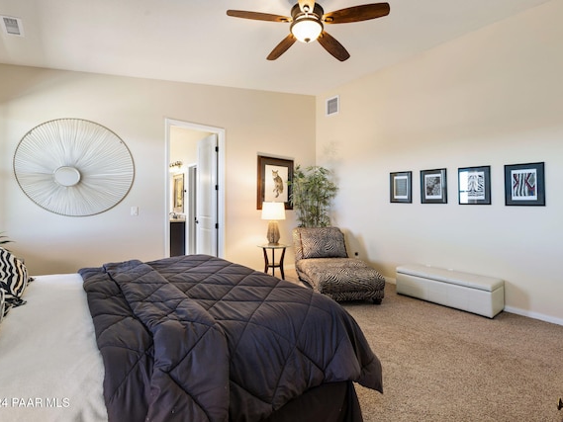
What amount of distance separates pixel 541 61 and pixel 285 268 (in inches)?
165

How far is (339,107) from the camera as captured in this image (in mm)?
5093

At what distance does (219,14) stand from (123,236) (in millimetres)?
2864

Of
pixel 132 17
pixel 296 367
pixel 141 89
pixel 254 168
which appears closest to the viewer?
pixel 296 367

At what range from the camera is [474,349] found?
242 cm

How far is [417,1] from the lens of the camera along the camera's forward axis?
2749 millimetres

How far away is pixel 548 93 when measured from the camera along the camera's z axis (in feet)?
9.71

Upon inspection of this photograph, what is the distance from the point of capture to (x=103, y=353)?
102 cm

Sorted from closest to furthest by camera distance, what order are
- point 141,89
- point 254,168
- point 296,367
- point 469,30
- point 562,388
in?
point 296,367
point 562,388
point 469,30
point 141,89
point 254,168

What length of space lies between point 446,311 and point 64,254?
4.43m

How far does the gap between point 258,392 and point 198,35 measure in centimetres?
330

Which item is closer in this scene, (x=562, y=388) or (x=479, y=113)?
(x=562, y=388)

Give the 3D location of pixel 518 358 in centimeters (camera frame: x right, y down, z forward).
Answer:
(179, 111, 228)

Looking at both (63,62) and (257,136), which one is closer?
(63,62)

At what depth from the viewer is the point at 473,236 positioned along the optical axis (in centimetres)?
352

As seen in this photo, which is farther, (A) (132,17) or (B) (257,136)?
(B) (257,136)

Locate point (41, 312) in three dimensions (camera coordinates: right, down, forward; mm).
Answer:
(-1084, 460, 1413)

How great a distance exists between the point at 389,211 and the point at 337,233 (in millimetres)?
803

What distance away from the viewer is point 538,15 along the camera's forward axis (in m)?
2.98

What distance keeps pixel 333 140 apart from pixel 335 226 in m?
1.47

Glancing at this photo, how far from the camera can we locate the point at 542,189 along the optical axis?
2991mm

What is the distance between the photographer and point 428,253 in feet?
12.9

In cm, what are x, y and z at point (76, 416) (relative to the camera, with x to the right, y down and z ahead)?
(-57, 58, 88)
